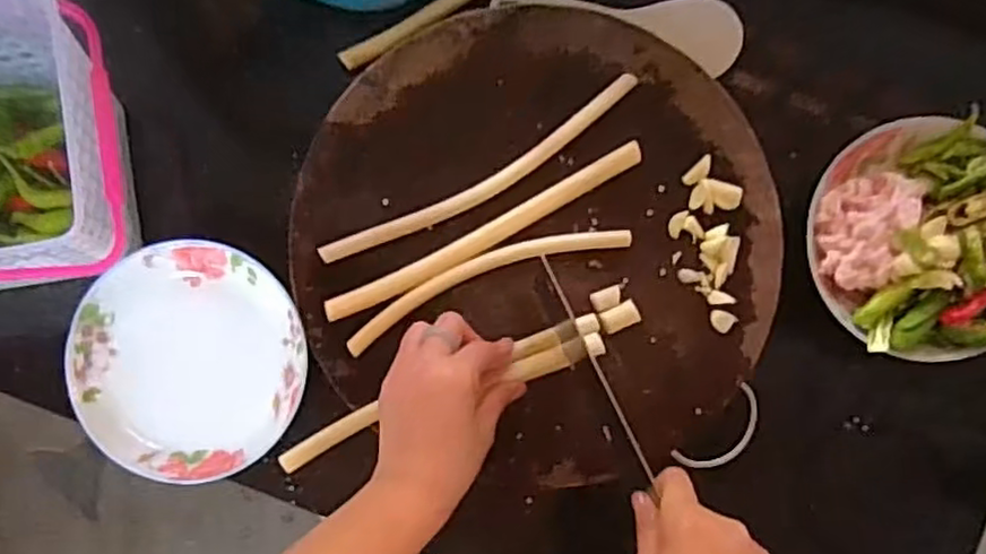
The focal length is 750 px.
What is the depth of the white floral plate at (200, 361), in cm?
56.8
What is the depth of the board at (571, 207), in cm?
55.3
